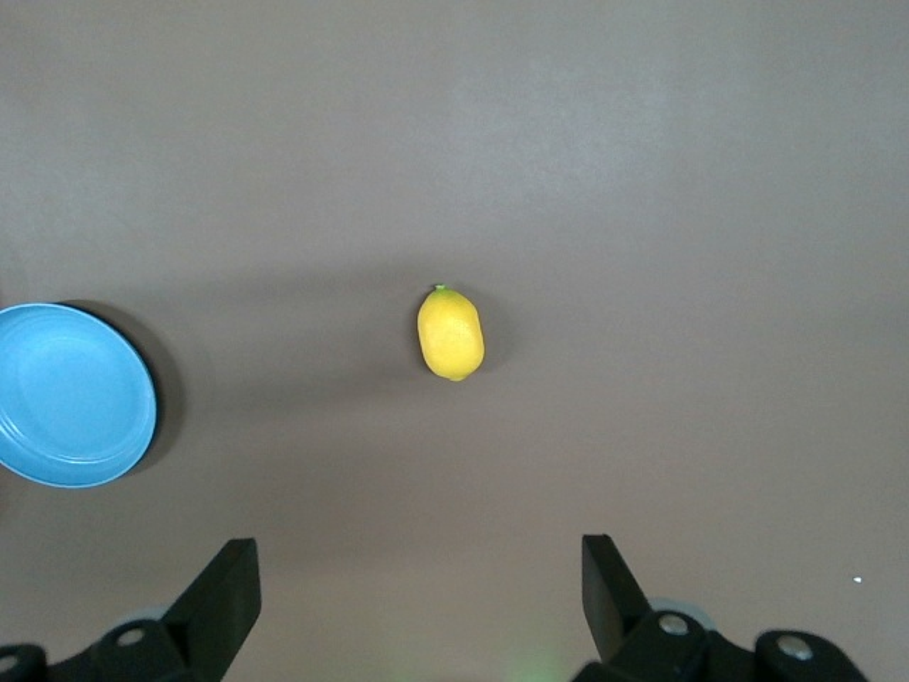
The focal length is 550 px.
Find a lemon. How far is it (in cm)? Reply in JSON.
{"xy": [449, 330], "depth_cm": 50.1}
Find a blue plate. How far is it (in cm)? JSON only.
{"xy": [77, 390], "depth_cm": 56.5}
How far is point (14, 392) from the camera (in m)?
0.56
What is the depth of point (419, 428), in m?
0.59
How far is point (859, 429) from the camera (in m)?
0.58
